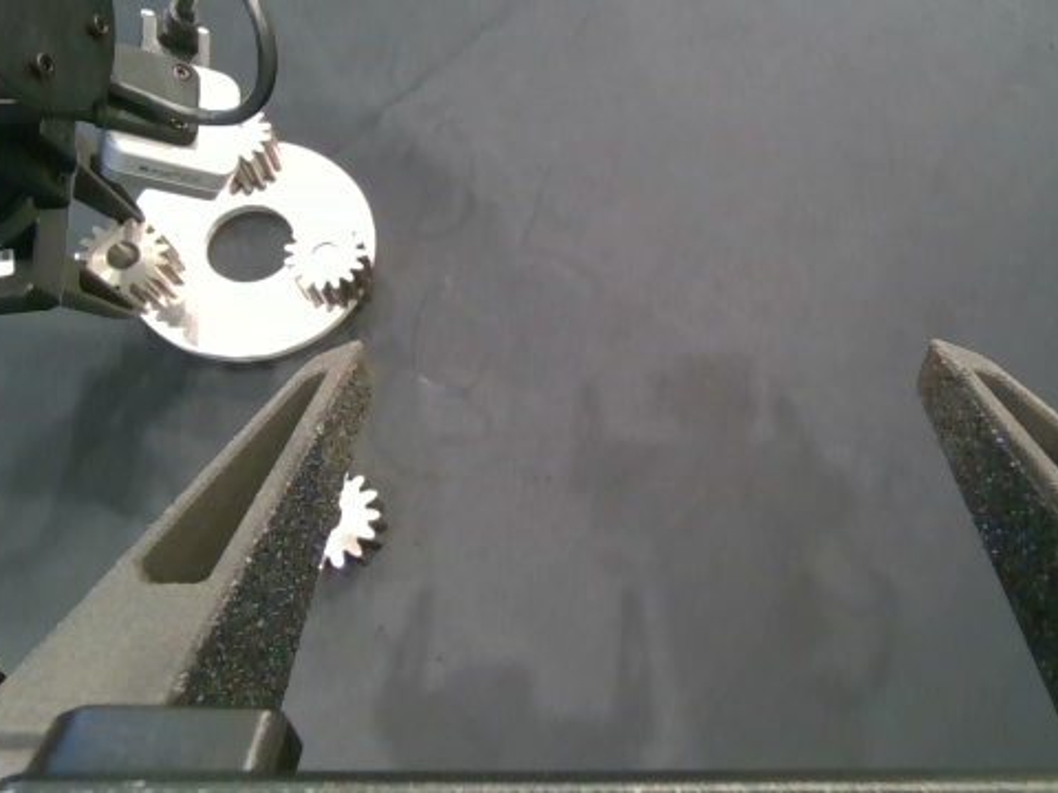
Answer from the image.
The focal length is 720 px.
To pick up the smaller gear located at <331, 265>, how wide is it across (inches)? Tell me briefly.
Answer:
The smaller gear located at <331, 265>: about 1.6 inches.
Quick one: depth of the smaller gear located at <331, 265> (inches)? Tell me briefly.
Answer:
The smaller gear located at <331, 265> sits about 14.9 inches away.
